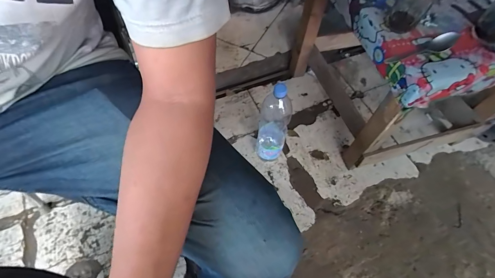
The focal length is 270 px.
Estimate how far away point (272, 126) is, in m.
0.760
